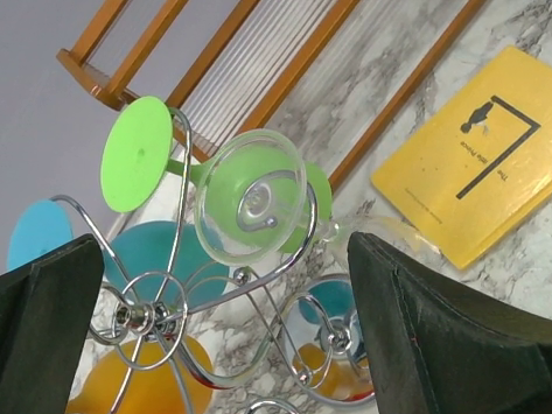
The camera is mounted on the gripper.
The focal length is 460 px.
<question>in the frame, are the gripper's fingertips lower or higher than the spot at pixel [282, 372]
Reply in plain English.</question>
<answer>The gripper's fingertips are higher in the frame.</answer>
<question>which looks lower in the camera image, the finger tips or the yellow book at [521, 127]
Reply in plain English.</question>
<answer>The finger tips are lower in the camera image.</answer>
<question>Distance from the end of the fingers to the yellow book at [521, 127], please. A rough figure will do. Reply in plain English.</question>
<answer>0.44 metres.</answer>
